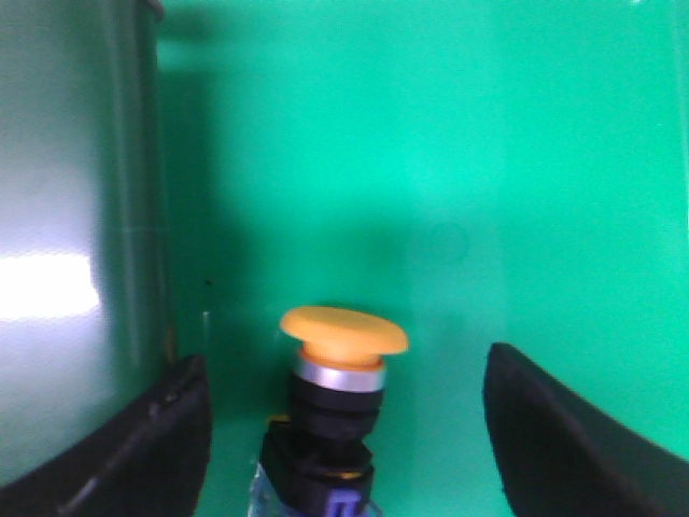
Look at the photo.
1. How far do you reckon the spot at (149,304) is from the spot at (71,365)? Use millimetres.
19 mm.
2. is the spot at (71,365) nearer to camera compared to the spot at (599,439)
No.
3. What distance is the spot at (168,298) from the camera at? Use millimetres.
123 mm.
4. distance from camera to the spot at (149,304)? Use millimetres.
116 mm.
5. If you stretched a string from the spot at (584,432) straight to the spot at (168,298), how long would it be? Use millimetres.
89 mm.
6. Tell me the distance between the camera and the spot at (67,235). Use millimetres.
110 mm.
